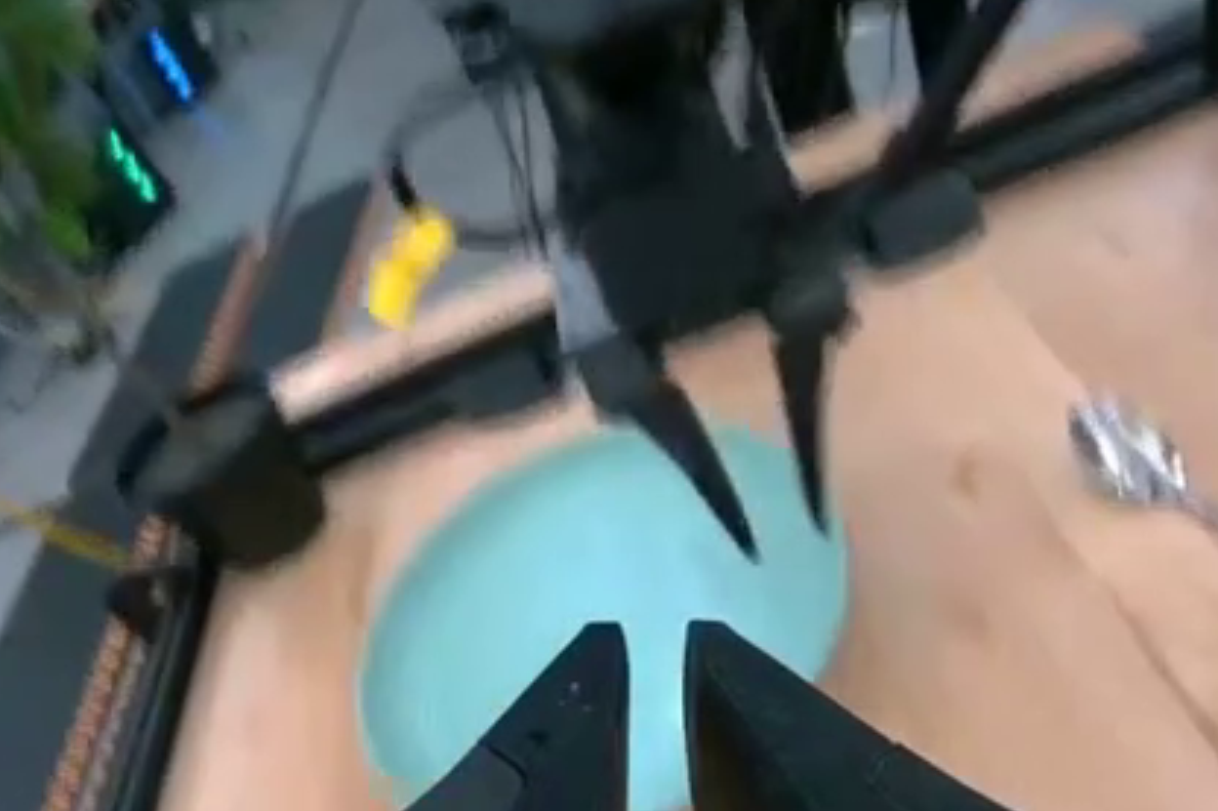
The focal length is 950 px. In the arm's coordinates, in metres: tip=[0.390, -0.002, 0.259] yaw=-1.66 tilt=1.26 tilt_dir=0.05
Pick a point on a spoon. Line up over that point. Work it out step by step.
Spoon: at (1125, 449)
Going straight down, the gripper lands: below the picture
Offset right in the picture ≈ 0.149 m
Offset up in the picture ≈ 0.262 m
Picture right, in the arm's axes = (cos(yaw), sin(yaw)) = (cos(-1.66), sin(-1.66)) = (-0.089, -0.996)
Picture up, in the arm's axes = (-sin(yaw), cos(yaw)) = (0.996, -0.089)
Move = offset right × picture right + offset up × picture up = 0.149 × (-0.089, -0.996) + 0.262 × (0.996, -0.089) = (0.248, -0.172) m
New position = tip + move = (0.390, -0.002) + (0.248, -0.172) = (0.638, -0.174) m
Distance to move = √(0.248² + (-0.172)²) = 0.302 m
Already lined up (within 0.02 m)? 0.302 ≥ 0.02, so no
